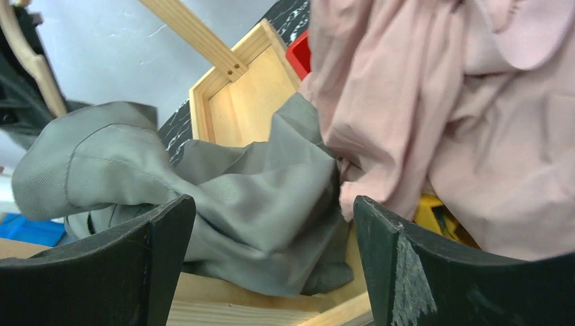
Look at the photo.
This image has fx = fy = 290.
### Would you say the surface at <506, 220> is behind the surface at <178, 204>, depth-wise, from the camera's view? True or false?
True

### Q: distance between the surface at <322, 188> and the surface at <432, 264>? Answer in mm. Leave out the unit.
156

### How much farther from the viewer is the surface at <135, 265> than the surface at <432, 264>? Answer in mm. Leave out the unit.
20

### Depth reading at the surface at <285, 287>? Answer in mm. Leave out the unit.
207

